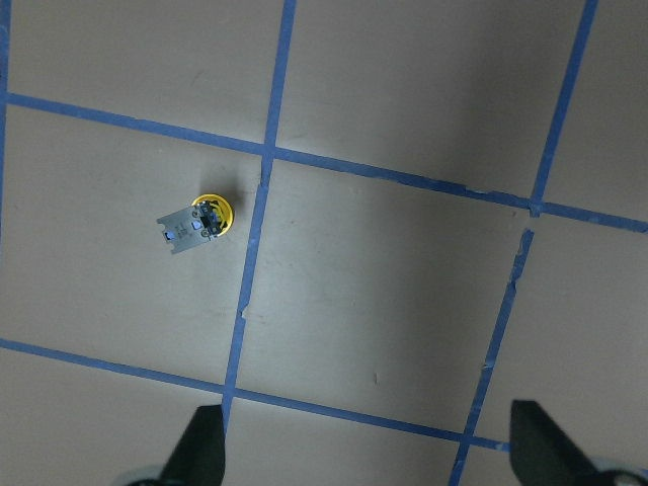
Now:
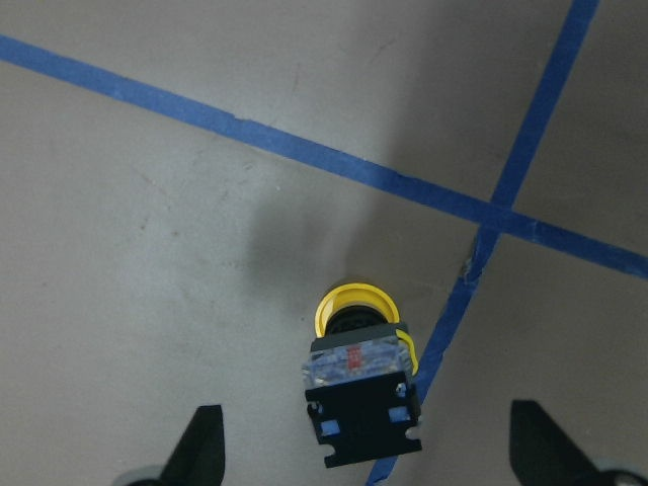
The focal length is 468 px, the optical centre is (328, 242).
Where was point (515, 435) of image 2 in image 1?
on the gripper
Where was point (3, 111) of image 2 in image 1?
[37, 150]
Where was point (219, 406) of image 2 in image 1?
on the gripper
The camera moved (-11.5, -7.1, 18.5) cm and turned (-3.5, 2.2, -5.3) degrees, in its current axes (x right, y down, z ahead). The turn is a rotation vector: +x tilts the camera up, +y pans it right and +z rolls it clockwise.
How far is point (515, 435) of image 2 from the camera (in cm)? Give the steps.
In image 1: it moves with the camera, so can't triangulate
Depth ~ 14.2 cm
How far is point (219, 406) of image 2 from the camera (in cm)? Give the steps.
In image 1: it moves with the camera, so can't triangulate
Depth ~ 14.4 cm
